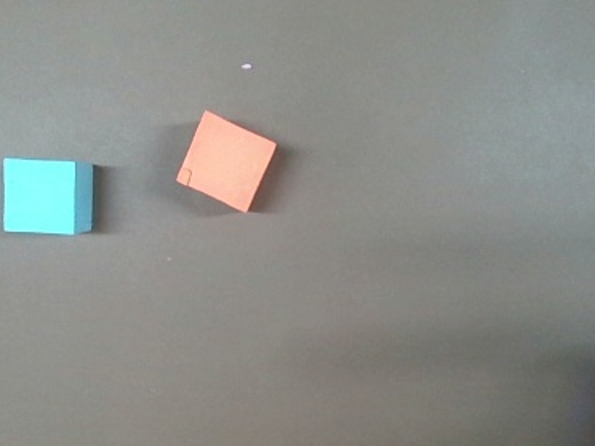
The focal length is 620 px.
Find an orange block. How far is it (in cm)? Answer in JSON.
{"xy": [227, 157], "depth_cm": 49.3}
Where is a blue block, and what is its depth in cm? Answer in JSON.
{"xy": [50, 192], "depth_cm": 50.1}
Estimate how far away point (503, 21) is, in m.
0.520
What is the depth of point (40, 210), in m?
0.504
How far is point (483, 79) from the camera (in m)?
0.529
